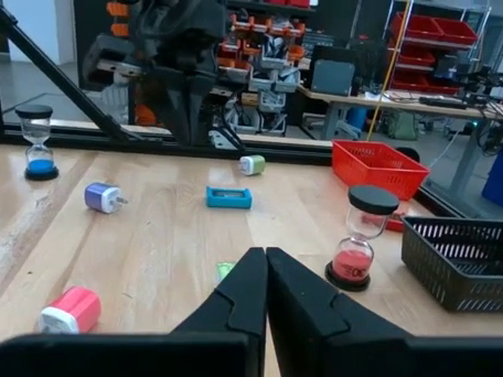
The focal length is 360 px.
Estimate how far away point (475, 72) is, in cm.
262.3
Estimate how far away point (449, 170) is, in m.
3.103
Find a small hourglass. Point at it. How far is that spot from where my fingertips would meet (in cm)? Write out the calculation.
Where the fingertips would meet: at (263, 260), depth ~ 10.9 cm
Small hourglass: at (34, 114), depth ~ 47.3 cm
Forward = object depth - fingertip depth = 47.3 - 10.9 = 36.4 cm
Right of the fingertips ~ -27.0 cm
Down from the fingertips ~ -13.3 cm
Distance = sqrt(forward**2 + right**2 + down**2) = sqrt(36.4**2 + (-27.0)**2 + (-13.3)**2) = 47.2 cm
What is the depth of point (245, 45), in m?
2.010
